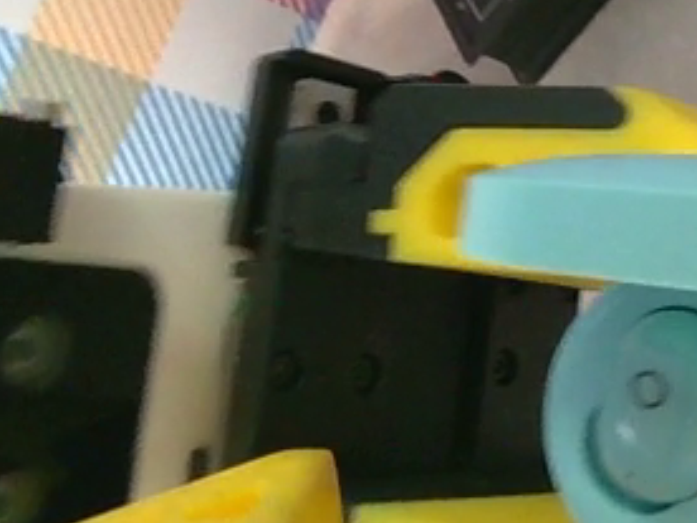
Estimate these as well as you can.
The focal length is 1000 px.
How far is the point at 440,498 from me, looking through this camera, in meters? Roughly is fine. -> 0.15 meters.
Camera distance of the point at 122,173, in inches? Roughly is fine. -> 29 inches.
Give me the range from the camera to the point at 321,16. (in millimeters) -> 761 millimeters.
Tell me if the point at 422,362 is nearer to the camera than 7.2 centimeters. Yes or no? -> No.
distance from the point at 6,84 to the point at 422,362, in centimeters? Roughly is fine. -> 58 centimeters.
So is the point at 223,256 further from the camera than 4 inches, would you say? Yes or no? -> Yes.
